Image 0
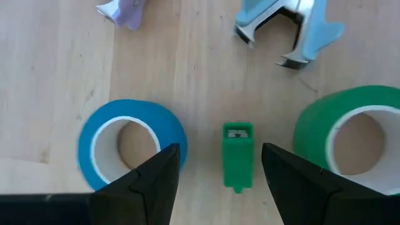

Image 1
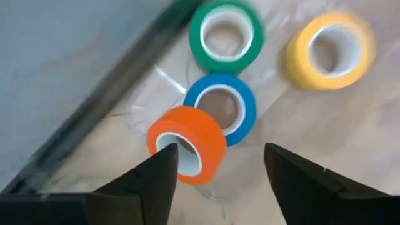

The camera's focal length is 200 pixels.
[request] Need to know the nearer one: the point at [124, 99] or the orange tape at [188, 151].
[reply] The orange tape at [188, 151].
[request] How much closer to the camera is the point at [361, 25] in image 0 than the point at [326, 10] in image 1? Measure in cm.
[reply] 6.7cm.
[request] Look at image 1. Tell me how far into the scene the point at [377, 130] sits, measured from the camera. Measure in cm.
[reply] 18.9cm.
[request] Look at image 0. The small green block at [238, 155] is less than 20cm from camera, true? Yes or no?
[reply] Yes.
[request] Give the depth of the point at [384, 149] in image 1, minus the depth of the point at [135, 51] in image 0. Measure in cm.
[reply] 4.9cm.
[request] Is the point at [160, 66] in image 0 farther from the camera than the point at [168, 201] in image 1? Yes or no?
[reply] Yes.
